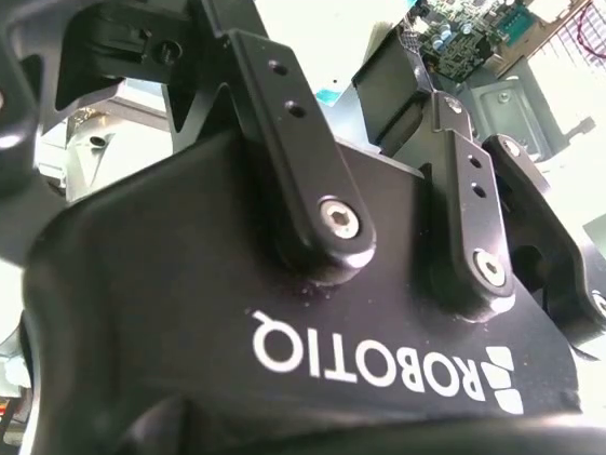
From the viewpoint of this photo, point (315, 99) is 10.4 centimeters away.
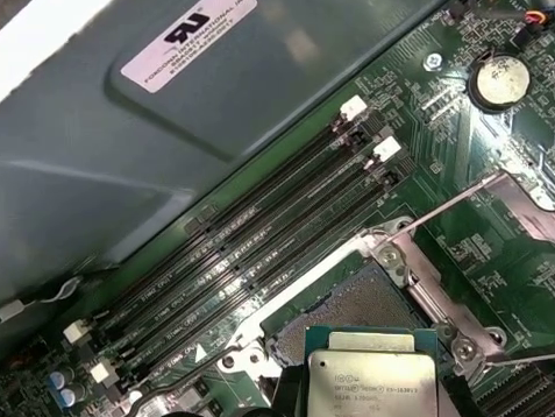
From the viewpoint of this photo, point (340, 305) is 19.1 centimeters away.
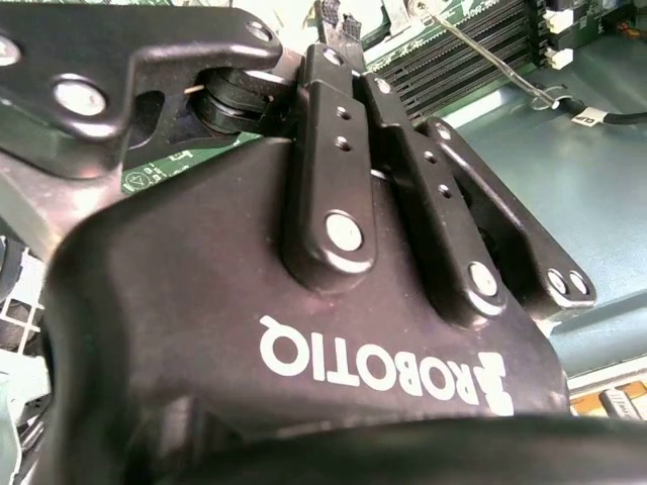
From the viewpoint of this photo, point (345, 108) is 10.5 centimeters away.
